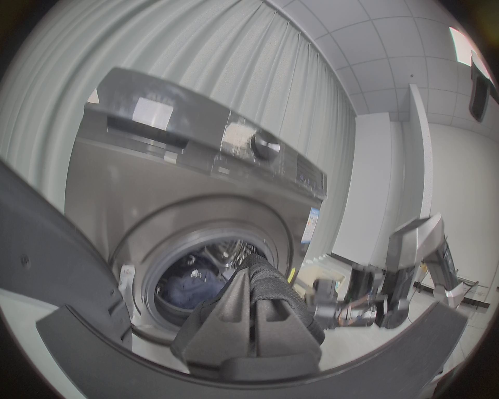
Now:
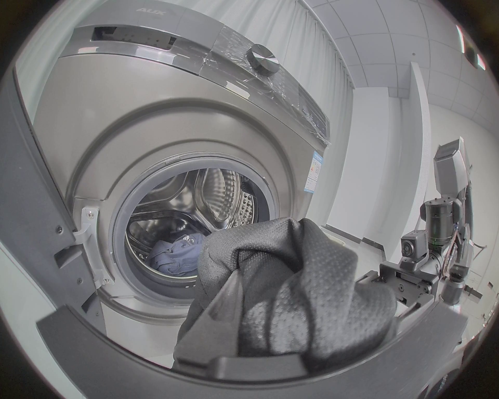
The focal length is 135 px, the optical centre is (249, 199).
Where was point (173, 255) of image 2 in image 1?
[184, 290]
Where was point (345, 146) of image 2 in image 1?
[349, 176]
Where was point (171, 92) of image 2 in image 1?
[190, 189]
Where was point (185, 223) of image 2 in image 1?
[193, 258]
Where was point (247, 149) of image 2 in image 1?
[250, 221]
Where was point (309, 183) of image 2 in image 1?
[306, 234]
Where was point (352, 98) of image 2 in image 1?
[356, 127]
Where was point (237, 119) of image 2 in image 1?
[243, 201]
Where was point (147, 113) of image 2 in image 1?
[173, 206]
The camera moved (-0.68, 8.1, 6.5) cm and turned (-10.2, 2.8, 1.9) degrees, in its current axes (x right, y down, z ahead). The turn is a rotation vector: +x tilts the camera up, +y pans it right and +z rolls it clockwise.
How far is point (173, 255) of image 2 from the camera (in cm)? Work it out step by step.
In image 1: (184, 290)
Lens distortion: too large to triangulate
Depth by eye ~ 35.2 cm
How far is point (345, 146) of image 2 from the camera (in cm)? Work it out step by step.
In image 1: (349, 176)
Lens distortion: too large to triangulate
Depth by eye ~ 188.3 cm
